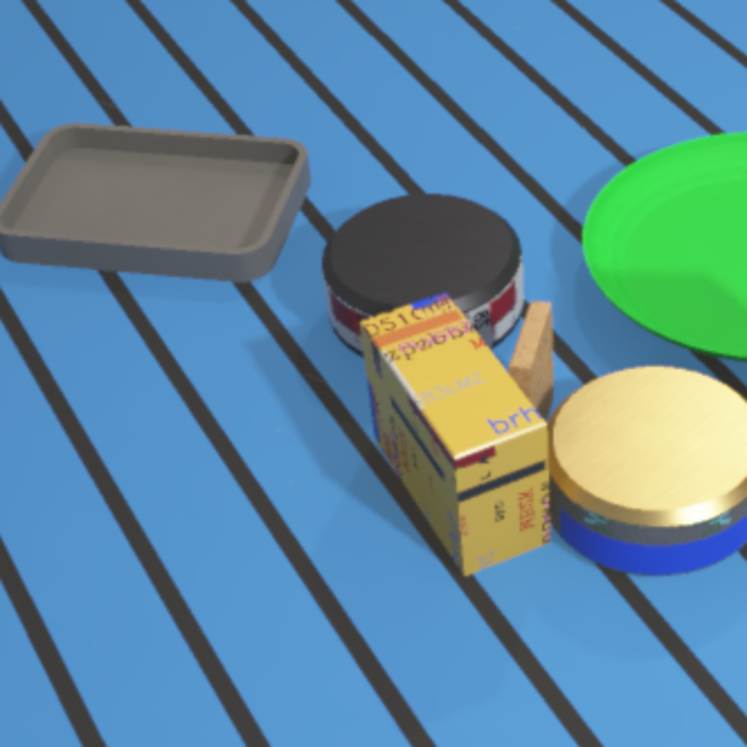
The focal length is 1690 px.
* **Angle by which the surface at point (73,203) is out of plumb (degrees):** 90
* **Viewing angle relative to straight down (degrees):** 49
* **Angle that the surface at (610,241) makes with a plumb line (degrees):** 60
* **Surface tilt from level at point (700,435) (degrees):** 0
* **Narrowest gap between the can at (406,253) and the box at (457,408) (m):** 0.023
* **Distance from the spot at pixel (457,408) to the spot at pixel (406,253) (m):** 0.133
